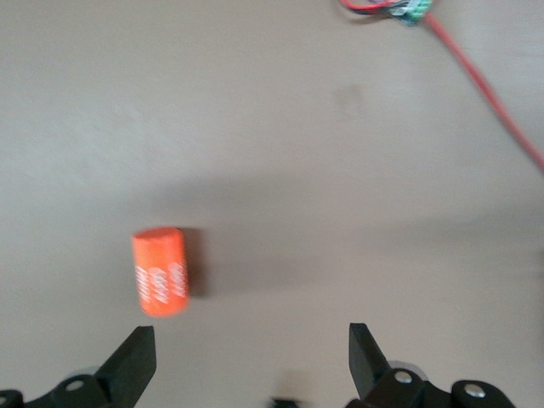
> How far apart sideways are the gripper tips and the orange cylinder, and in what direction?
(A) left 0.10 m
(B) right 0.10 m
(A)
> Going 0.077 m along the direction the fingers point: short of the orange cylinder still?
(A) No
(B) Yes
(B)
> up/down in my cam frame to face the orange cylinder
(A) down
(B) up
(B)
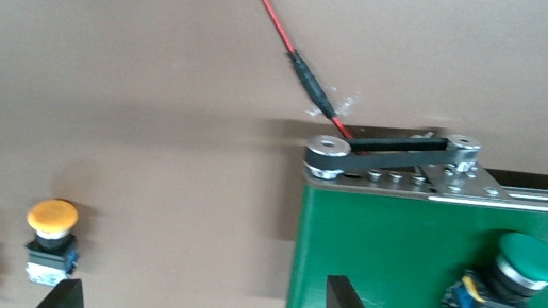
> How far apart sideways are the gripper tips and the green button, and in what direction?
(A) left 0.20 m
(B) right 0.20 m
(B)
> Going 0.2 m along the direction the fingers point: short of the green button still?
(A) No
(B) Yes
(A)
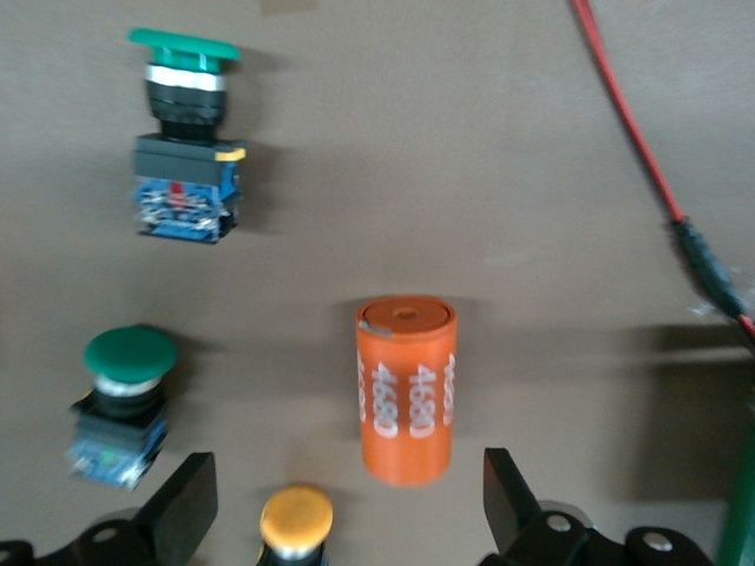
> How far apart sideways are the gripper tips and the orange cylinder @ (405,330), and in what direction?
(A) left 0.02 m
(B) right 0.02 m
(B)
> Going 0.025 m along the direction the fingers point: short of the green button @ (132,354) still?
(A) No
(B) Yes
(B)
